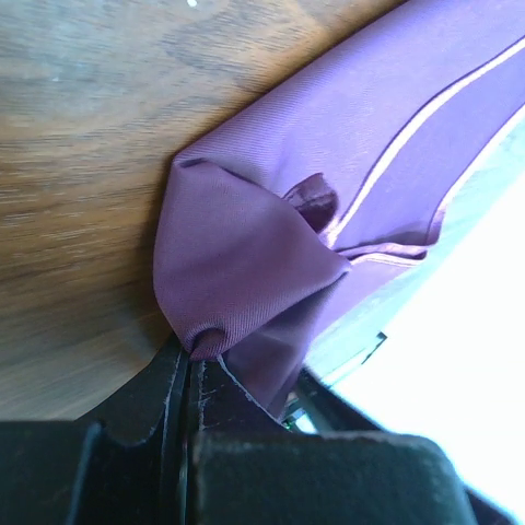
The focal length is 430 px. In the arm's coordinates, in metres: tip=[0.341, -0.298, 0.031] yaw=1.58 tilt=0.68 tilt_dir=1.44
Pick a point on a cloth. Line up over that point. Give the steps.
Cloth: pixel (315, 196)
Spot straight below the gripper: (165, 303)
Offset right in the picture ≈ 0.058 m
Offset up in the picture ≈ 0.028 m
Picture right, in the arm's axes = (cos(yaw), sin(yaw)) = (cos(1.58), sin(1.58)) = (-0.009, 1.000)
Picture up, in the arm's axes = (-sin(yaw), cos(yaw)) = (-1.000, -0.009)
Move = offset right × picture right + offset up × picture up = 0.058 × (-0.009, 1.000) + 0.028 × (-1.000, -0.009) = (-0.029, 0.058) m
Target = tip + move = (0.341, -0.298) + (-0.029, 0.058) = (0.312, -0.240) m
Distance to move = √((-0.029)² + 0.058²) = 0.065 m
Lined up before moving (within 0.02 m)? 0.065 ≥ 0.02, so no
